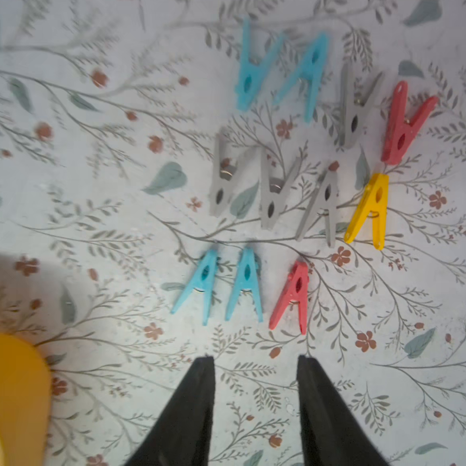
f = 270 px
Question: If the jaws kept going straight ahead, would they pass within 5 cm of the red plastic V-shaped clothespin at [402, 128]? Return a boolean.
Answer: False

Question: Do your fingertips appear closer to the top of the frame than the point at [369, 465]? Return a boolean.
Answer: True

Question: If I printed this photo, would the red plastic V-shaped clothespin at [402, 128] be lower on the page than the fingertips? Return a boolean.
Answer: False

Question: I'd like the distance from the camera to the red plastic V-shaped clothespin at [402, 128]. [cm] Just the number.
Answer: 19.9

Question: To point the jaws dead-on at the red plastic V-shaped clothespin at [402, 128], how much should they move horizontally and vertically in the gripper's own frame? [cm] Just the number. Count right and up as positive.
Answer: 10.9, 5.7

